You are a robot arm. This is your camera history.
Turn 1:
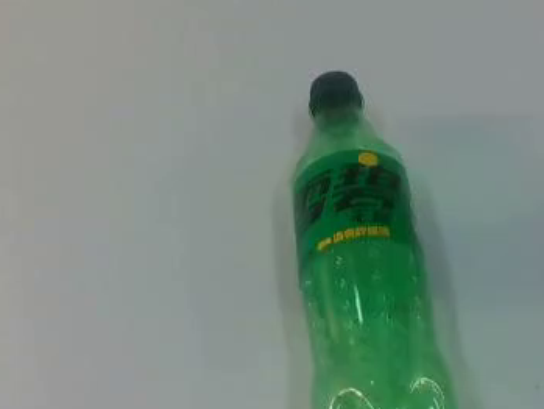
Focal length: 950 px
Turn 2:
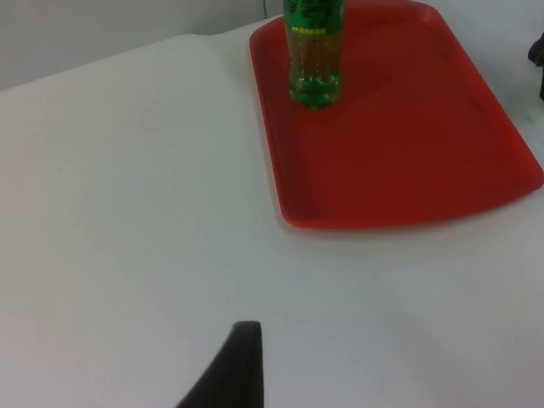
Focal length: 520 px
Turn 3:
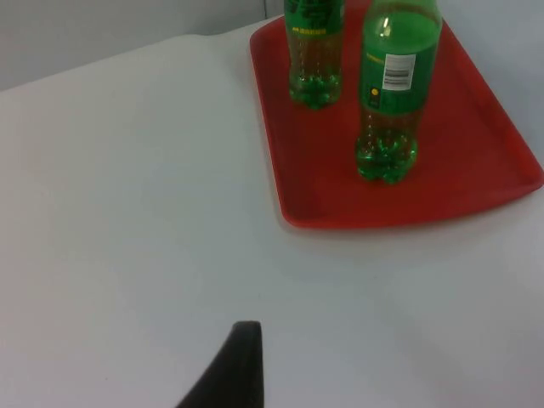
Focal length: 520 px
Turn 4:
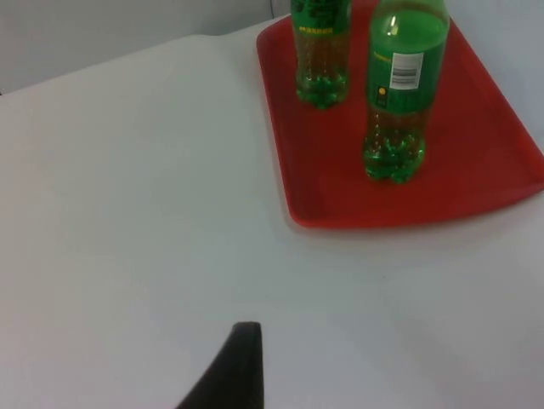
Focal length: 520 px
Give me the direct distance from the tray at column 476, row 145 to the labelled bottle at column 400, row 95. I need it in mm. 153 millimeters
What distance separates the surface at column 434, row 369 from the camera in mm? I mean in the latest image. 404 millimeters
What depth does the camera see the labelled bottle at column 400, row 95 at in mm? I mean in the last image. 443 millimeters
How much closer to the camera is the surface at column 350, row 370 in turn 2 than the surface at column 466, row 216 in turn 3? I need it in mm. 87 millimeters
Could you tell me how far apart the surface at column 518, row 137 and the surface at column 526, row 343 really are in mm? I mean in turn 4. 231 millimeters
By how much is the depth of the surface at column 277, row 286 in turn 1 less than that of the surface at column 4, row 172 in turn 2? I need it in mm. 83 millimeters
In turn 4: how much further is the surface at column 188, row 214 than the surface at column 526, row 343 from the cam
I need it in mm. 116 millimeters
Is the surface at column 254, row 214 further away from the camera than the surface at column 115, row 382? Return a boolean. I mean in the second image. True
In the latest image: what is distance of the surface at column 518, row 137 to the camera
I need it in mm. 546 millimeters
